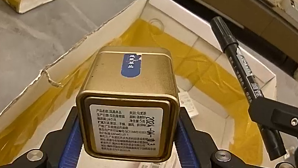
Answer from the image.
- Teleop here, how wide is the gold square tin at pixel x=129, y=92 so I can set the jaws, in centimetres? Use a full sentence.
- Width-wise, the gold square tin at pixel x=129, y=92 comes in at 4.6 centimetres.
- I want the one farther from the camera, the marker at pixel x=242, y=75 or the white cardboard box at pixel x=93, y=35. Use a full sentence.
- When the marker at pixel x=242, y=75 and the white cardboard box at pixel x=93, y=35 are compared by camera distance, the farther is the white cardboard box.
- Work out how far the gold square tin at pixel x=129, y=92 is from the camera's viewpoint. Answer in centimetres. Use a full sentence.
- The range from the camera to the gold square tin at pixel x=129, y=92 is 9.6 centimetres.
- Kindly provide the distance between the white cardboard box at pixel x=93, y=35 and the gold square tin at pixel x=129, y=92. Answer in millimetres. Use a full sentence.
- A straight line from the white cardboard box at pixel x=93, y=35 to the gold square tin at pixel x=129, y=92 would be 103 millimetres long.
